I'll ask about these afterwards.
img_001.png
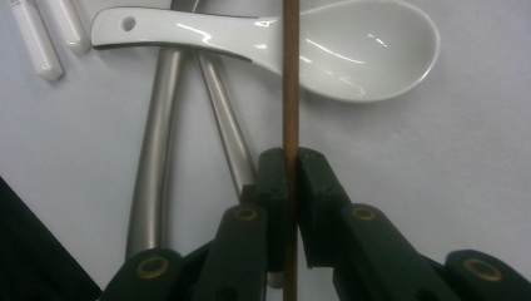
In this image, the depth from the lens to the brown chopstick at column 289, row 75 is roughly 10.3 centimeters.
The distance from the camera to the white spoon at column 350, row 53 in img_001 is 10.8 centimeters.
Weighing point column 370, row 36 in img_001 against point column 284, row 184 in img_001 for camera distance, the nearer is point column 284, row 184 in img_001.
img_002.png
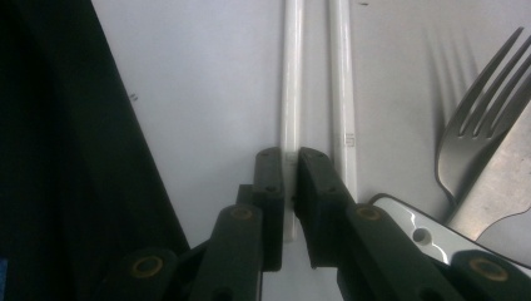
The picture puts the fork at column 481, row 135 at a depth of 10.8 centimeters.
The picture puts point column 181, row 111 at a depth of 10.7 centimeters.
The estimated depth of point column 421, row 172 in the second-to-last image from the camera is 11.9 centimeters.
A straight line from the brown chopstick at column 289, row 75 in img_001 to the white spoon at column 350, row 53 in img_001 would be 2.7 centimeters long.
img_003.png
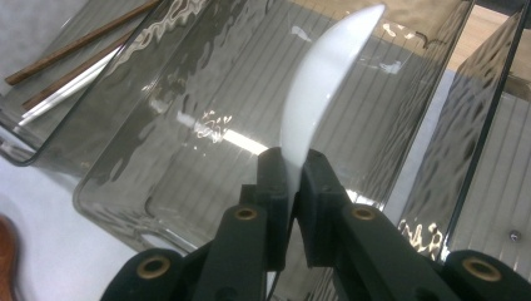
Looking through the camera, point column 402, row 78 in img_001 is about 9.9 centimeters away.
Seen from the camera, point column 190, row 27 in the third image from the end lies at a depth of 10.3 centimeters.
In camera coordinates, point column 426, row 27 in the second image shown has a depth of 10.7 centimeters.
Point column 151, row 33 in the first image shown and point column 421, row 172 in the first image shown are 12.5 centimeters apart.
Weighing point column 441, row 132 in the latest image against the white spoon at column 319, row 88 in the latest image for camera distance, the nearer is the white spoon at column 319, row 88 in the latest image.
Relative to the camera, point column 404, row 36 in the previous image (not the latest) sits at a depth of 10.7 centimeters.
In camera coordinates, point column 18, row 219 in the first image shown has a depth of 11.4 centimeters.
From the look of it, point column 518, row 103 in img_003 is 22.3 centimeters from the camera.
